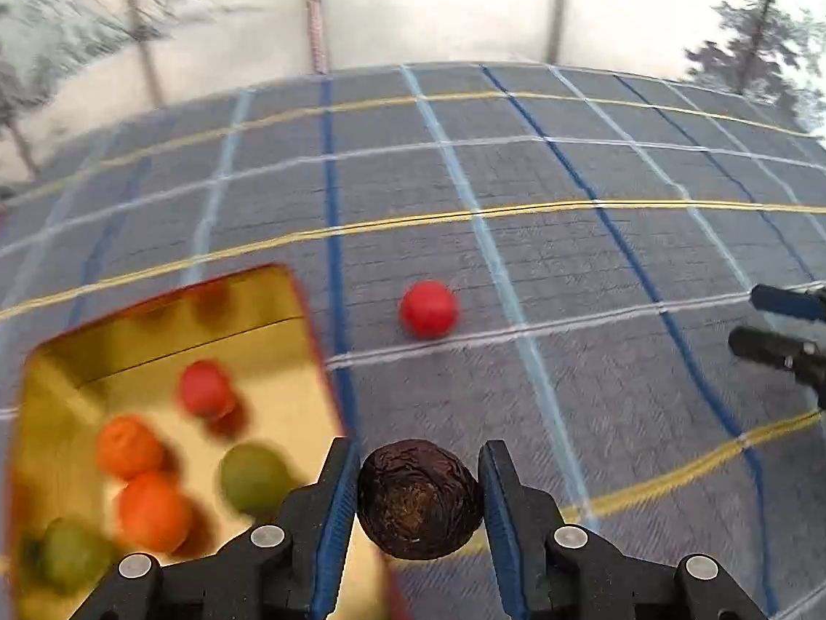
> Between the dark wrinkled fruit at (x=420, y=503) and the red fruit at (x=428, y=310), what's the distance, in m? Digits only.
0.143
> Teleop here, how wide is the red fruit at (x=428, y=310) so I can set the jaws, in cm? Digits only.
3.2
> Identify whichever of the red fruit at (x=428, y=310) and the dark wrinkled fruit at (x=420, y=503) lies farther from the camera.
red fruit
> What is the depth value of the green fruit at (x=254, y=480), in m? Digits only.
0.171
